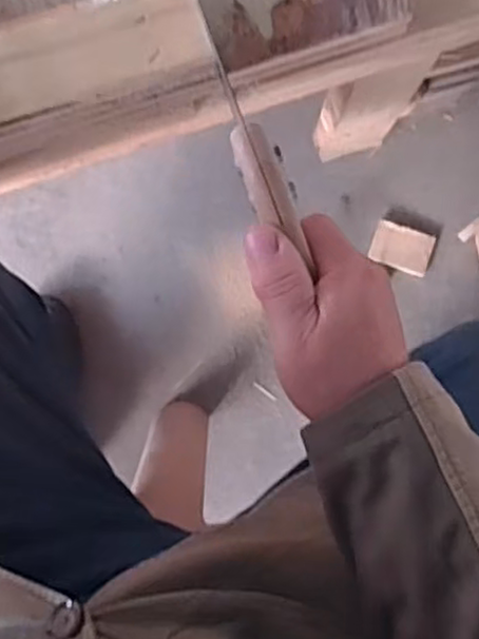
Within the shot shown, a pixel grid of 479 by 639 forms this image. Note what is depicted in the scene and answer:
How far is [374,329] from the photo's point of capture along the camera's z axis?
0.358 m

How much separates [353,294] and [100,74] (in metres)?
0.169

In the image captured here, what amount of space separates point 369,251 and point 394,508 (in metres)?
0.682

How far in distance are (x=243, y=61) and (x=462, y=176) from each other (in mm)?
720

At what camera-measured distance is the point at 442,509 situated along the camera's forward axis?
342 mm

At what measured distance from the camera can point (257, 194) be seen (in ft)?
1.199

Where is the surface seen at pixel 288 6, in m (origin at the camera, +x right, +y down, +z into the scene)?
(0.027, -0.168, 0.386)

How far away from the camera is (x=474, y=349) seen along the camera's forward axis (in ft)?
1.853

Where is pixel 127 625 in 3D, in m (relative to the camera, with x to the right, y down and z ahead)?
(-0.054, 0.153, 0.382)

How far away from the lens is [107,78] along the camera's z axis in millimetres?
374

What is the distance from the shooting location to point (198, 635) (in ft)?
1.271

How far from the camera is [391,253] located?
99.6 cm

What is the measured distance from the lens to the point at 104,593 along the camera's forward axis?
1.318ft

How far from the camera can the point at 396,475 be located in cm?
34.9

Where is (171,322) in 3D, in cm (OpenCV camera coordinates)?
(-8.8, 0.2, 100.5)
